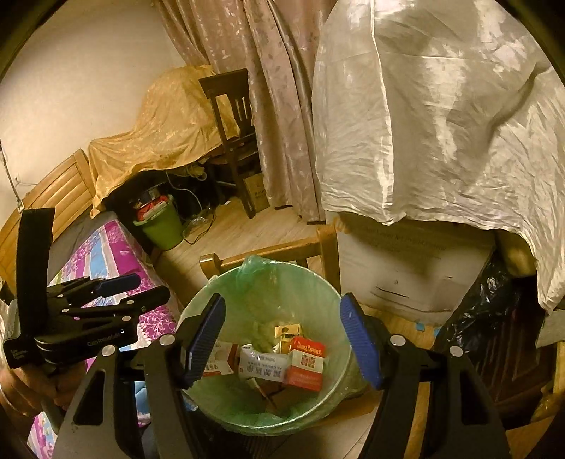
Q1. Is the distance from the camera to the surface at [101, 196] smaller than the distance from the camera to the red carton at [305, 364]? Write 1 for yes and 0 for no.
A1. 0

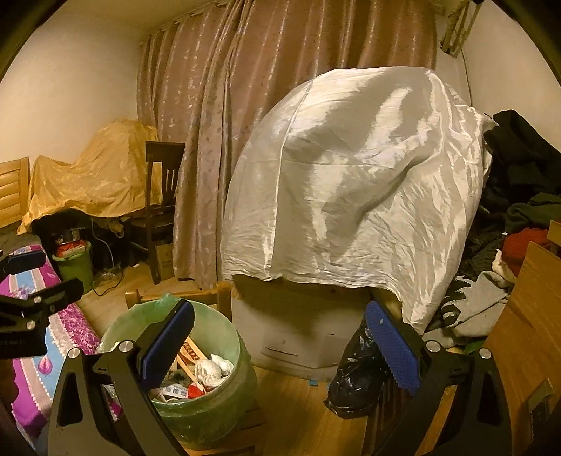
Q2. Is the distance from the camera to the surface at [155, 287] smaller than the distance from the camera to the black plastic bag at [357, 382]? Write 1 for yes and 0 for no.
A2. 0

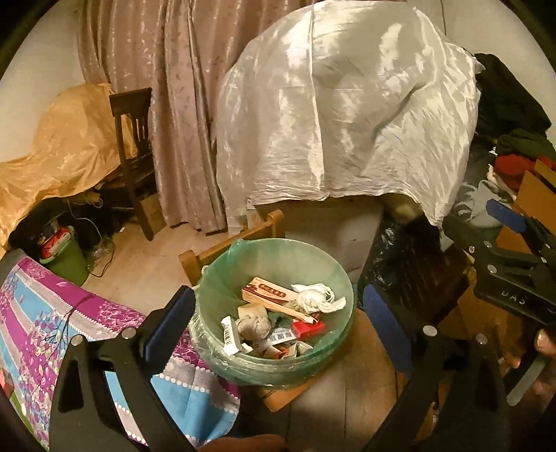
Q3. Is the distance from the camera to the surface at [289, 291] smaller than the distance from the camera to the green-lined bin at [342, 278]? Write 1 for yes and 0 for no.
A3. 0

